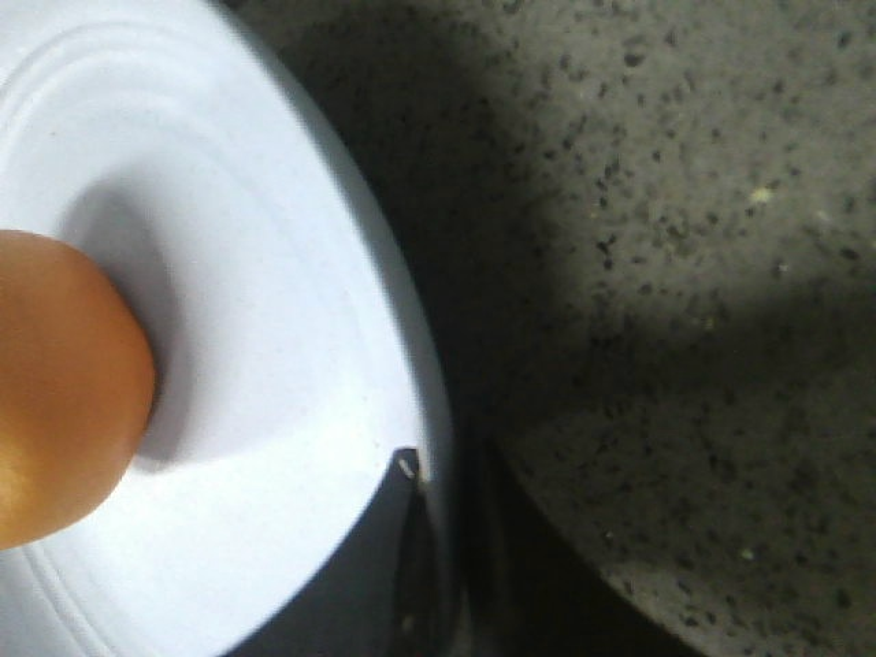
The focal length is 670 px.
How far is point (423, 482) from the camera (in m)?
0.097
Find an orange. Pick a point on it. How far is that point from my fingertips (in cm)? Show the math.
Where the fingertips would meet: at (450, 497), depth ≈ 11.7 cm
Orange: at (77, 370), depth ≈ 14.6 cm
Ahead = object depth - fingertip depth = 14.6 - 11.7 = 2.9 cm
Right of the fingertips ≈ -7.9 cm
Down from the fingertips ≈ -2.0 cm
Total distance = √(ahead² + right² + down²) = √(2.9² + (-7.9)² + (-2.0)²) = 8.6 cm
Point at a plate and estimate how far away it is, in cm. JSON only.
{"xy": [162, 147], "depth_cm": 15.3}
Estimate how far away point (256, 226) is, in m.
0.143
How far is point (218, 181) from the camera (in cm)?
14.6
